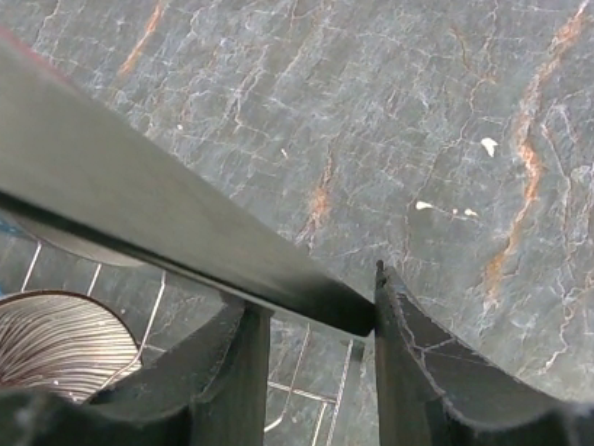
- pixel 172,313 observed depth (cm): 31.8
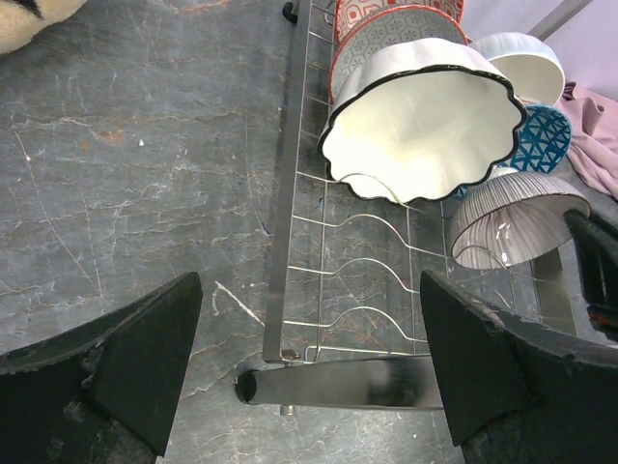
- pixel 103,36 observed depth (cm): 30.5
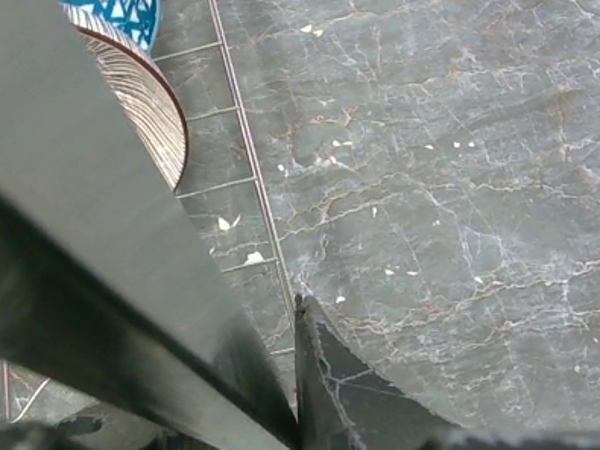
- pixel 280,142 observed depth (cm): 31.5
